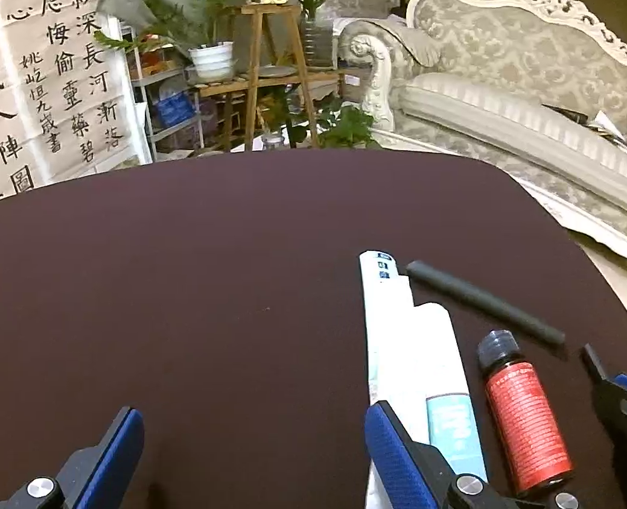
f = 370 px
Q: So how far away from us is the black cap near (499, 347) in this picture? A rough figure will do.
A: About 14 cm.
Q: At what distance from the camera does pixel (546, 180) appear? A rough figure will do.
A: Maybe 132 cm.
Q: Where along the depth axis is pixel (312, 316), counting from the camera? A rough figure will do.
A: Its depth is about 17 cm.
Q: Looking at this photo, what's the depth of pixel (477, 41)? A rough figure will do.
A: It's roughly 165 cm from the lens.
